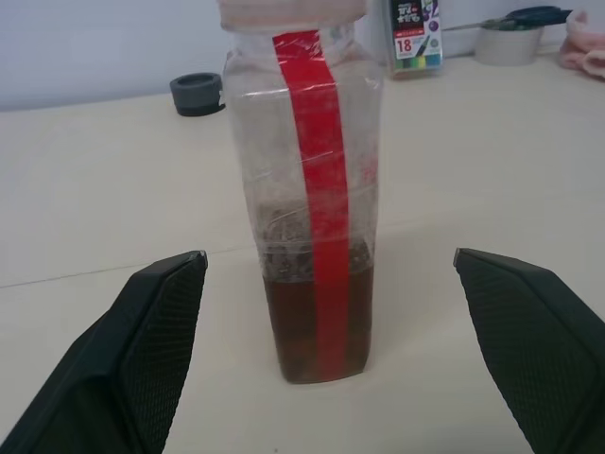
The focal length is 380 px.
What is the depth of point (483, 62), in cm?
56.6
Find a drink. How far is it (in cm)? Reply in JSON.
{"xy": [320, 327], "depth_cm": 14.6}
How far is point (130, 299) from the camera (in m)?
0.070
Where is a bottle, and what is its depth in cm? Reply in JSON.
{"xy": [307, 190], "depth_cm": 11.5}
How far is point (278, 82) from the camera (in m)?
0.098
